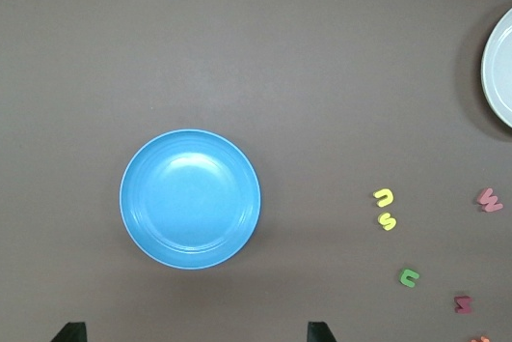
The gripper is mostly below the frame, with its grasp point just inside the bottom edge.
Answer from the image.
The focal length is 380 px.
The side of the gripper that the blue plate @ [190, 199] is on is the left.
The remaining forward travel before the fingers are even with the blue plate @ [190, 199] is 15.0 in.
